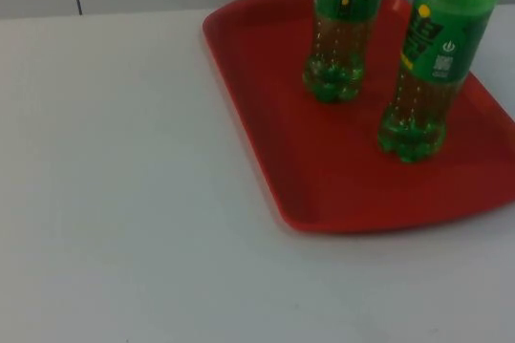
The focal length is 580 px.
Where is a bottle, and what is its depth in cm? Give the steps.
Pixel: (448, 22)
Opposite edges: (401, 58), (462, 82)
Size in the image = √((462 − 401)² + (82 − 58)²) = 66 px
True size ≈ 5.3 cm
Distance from the camera = focal length × true size / size in the image = 580 × 5.3 / 66 = 46.6 cm
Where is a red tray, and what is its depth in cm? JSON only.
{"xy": [333, 183], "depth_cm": 54.1}
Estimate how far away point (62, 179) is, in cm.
54.7
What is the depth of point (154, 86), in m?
0.637
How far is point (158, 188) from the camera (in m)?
0.539
